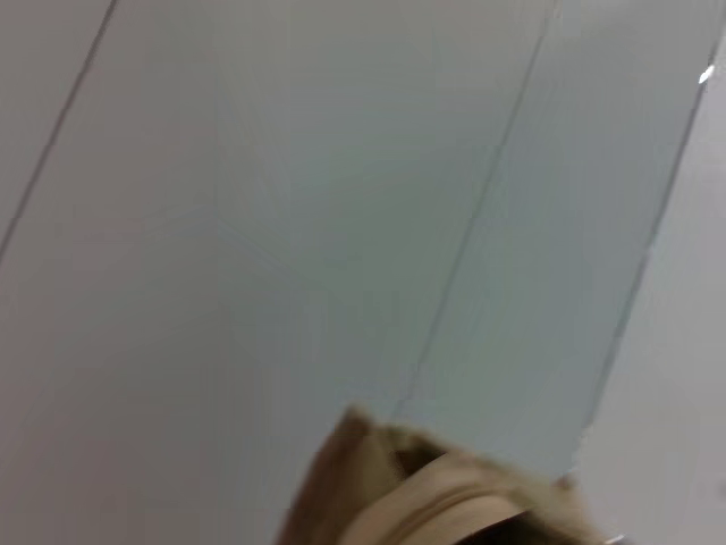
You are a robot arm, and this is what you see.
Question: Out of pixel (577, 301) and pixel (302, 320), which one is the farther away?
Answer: pixel (577, 301)

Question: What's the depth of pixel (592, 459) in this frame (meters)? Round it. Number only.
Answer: 0.99

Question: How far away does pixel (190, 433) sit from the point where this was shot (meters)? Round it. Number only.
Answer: 0.50

